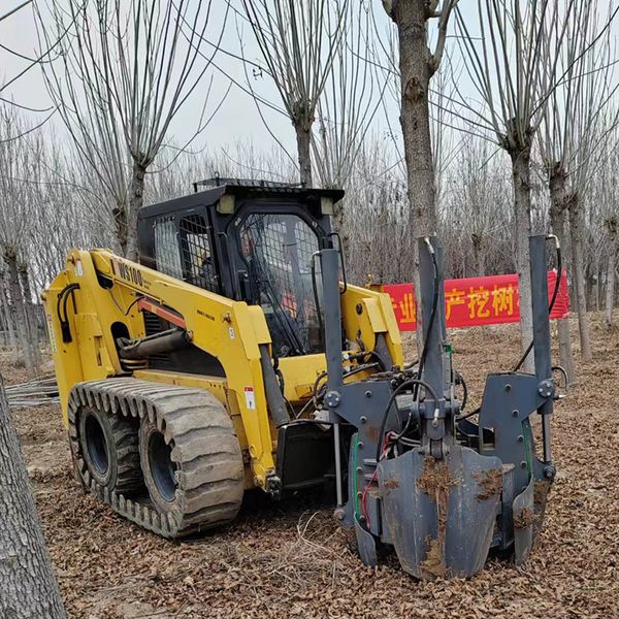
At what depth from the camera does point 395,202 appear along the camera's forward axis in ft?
88.7

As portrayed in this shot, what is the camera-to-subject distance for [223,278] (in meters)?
4.87

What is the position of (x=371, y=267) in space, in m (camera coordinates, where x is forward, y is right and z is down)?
(22.88, 2.13, -1.43)

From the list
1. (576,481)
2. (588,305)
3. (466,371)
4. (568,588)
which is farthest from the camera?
(588,305)

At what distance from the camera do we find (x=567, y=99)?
8898mm

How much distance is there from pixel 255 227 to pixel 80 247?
15258 millimetres

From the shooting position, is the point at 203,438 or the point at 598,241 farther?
the point at 598,241

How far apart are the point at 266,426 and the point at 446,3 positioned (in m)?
3.51

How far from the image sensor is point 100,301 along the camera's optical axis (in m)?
5.94

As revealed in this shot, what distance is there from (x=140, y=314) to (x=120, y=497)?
1.58m

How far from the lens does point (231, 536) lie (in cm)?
460

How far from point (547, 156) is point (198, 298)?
20.6 feet

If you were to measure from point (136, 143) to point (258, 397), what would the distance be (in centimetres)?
480

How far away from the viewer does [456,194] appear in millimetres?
23109

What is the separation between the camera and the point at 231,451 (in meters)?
4.41

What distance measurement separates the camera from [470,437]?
411 centimetres

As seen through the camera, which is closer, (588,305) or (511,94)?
(511,94)

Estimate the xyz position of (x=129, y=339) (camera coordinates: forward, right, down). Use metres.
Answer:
(6.00, -1.61, 0.27)

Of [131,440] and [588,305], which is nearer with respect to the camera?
[131,440]

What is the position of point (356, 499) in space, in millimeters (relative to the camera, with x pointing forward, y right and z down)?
(3850, 270, 1093)

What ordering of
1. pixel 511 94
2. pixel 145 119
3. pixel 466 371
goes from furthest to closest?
1. pixel 466 371
2. pixel 145 119
3. pixel 511 94

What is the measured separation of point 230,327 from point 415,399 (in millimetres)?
1398

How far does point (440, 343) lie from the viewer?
3545 mm
